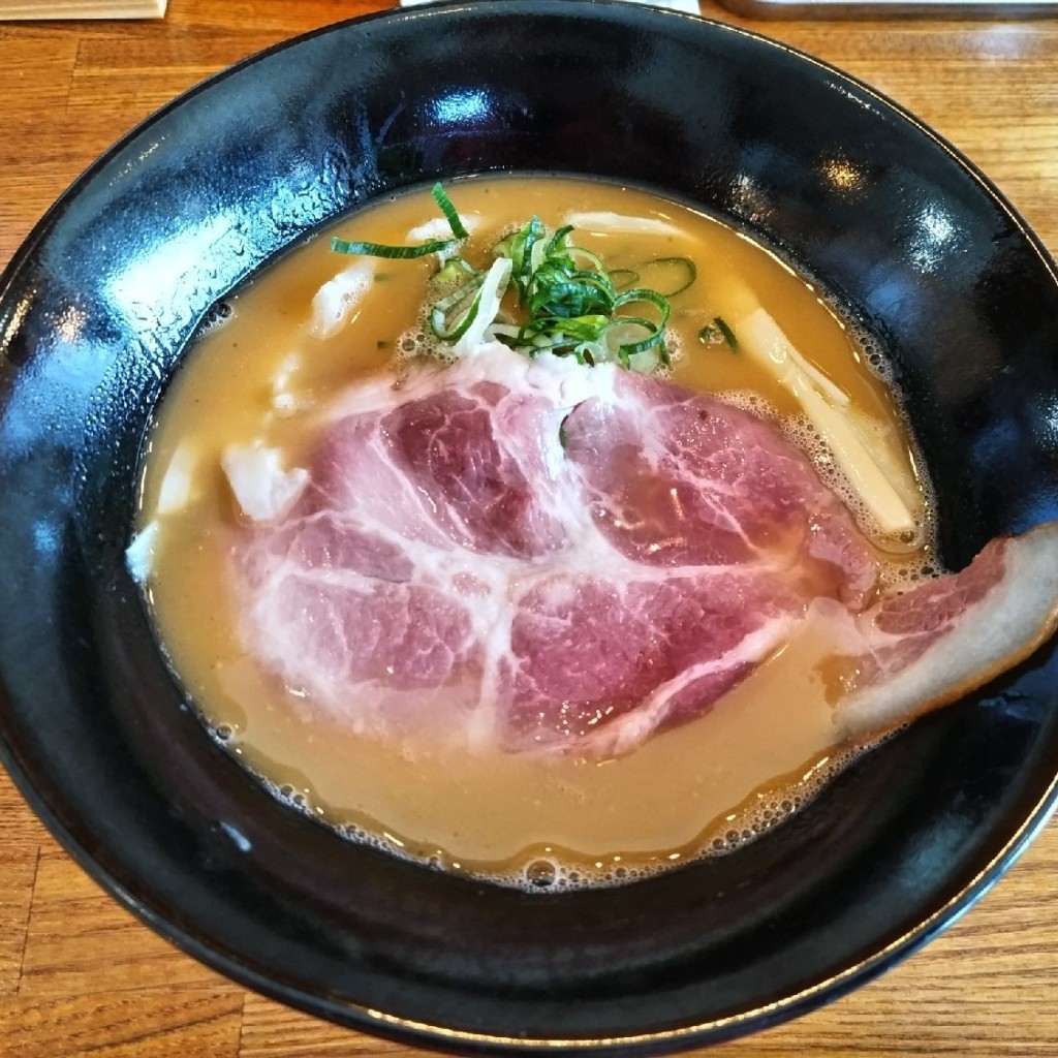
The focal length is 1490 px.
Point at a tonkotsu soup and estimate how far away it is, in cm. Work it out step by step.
Pixel: (379, 342)
Opposite edges: (144, 475), (925, 577)
Apparent size = √((925 - 144)² + (577 - 475)²) = 788 px
Real size ≈ 15.0 cm
Distance from the camera = focal length × real size / apparent size = 1490 × 15.0 / 788 = 28.4 cm
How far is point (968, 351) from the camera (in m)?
0.282
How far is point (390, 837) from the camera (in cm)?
25.6
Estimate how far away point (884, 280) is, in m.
0.298
